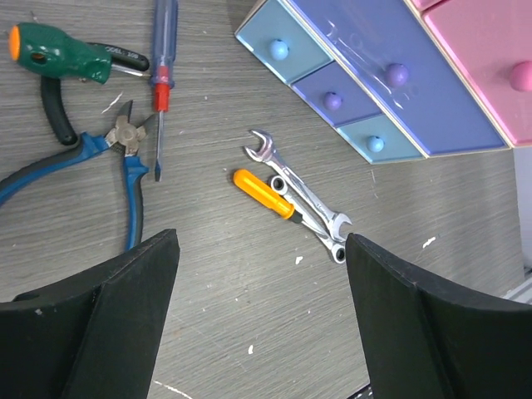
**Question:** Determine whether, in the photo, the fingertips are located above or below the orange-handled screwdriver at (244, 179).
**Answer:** In the photo, the fingertips are below the orange-handled screwdriver at (244, 179).

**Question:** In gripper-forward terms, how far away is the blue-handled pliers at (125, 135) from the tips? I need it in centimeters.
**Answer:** Close to 12.5 cm.

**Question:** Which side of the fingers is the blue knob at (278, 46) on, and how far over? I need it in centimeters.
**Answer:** About 1.2 cm right.

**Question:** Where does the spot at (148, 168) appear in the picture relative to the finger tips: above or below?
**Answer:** In the picture, the spot at (148, 168) is above the finger tips.

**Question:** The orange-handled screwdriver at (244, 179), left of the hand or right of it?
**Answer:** Going by the photo, left.

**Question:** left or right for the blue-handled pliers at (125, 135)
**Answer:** I'd say left.

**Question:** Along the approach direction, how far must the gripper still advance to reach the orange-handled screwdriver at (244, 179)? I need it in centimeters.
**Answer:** Approximately 13.6 cm.

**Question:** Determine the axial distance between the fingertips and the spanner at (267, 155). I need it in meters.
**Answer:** I'd say 0.171 m.

